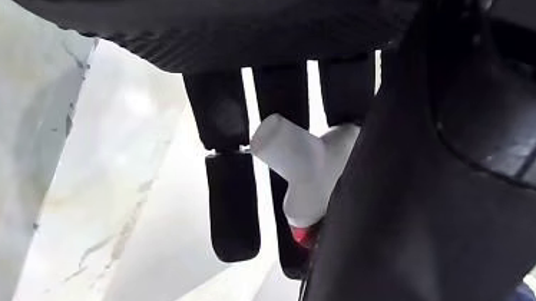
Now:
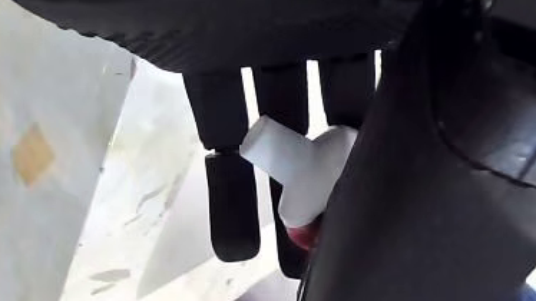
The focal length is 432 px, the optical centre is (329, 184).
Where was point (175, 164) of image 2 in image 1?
[122, 214]
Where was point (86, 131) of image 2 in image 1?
[21, 185]
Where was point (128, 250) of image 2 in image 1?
out of view
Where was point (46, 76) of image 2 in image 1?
out of view
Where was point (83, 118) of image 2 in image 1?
[18, 172]
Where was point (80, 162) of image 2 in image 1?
[16, 217]
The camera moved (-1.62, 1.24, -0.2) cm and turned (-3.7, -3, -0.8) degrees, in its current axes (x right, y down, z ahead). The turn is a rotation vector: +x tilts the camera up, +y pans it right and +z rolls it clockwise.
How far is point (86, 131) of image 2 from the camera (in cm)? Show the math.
Match in image 1: (21, 185)
Lens distortion: small
Corrected for the turn = (21, 185) rotated by (3.7, 3, 0.8) degrees = (54, 154)
Disparity in x = 54 - 86 = -32 px
Pixels from centre = 54 - 329 = -275 px
Depth = (focal length · move right - pixels from centre · move ahead) / disparity = (432 · (-1.62) - (-275) · (-0.2)) / (-32) = (-699.84 - 55) / (-32) = -754.84 / (-32) = 23.6 cm
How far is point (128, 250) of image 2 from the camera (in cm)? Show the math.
Match in image 1: out of view, so can't triangulate
Estimated depth ≈ 32.9 cm
